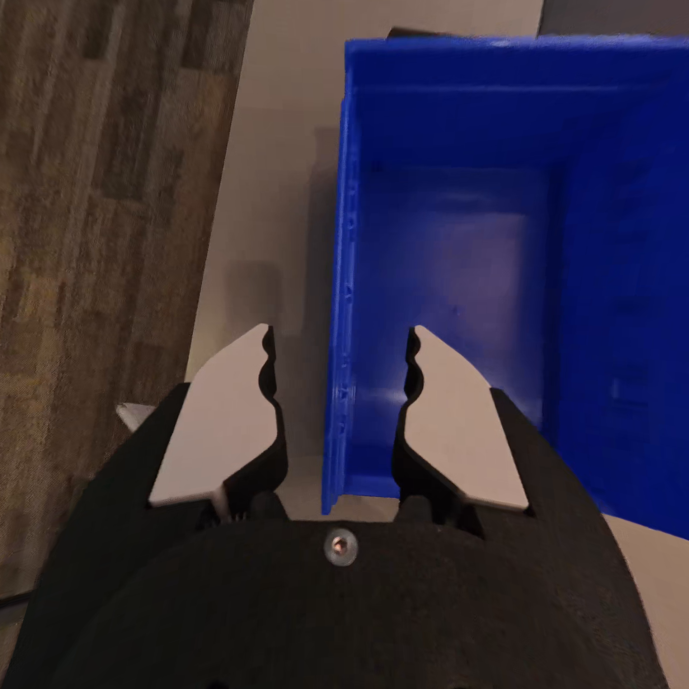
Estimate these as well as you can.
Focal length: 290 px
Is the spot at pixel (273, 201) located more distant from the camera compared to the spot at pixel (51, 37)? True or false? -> false
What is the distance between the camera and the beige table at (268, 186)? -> 27.5 cm
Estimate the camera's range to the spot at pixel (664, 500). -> 17.6 cm
